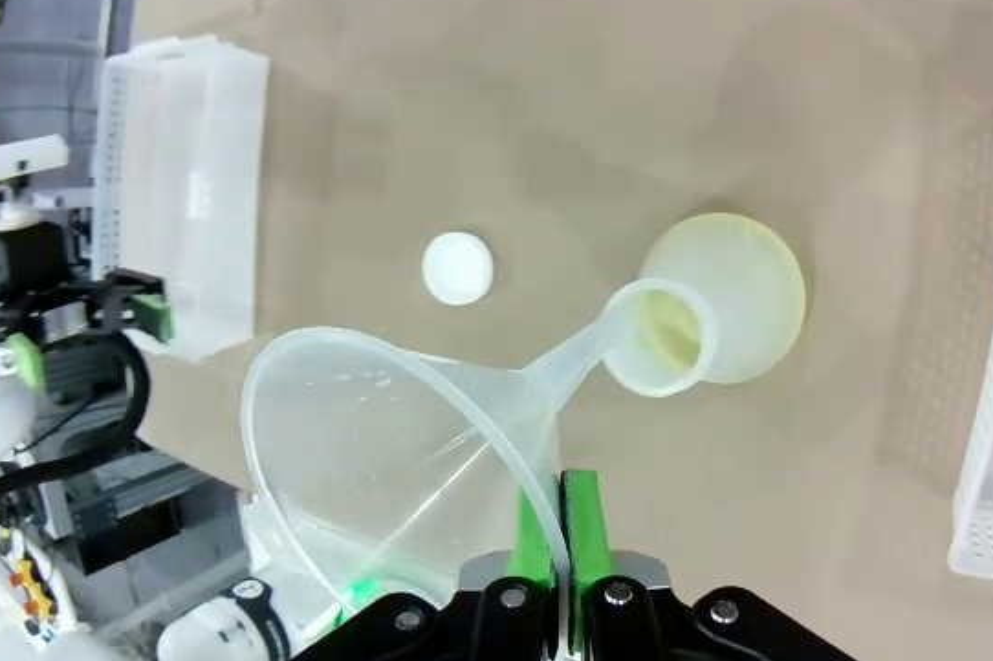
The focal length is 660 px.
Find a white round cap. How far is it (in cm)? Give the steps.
Location: (457, 259)
Endpoints: (458, 233), (458, 304)
Apparent size = 304 − 233 = 71 px
Real size ≈ 5.2 cm
Distance = focal length × real size ÷ apparent size = 660 × 5.2 ÷ 71 = 48.3 cm
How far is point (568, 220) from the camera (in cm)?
44.4
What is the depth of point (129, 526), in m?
2.014
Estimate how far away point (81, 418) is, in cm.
146.7
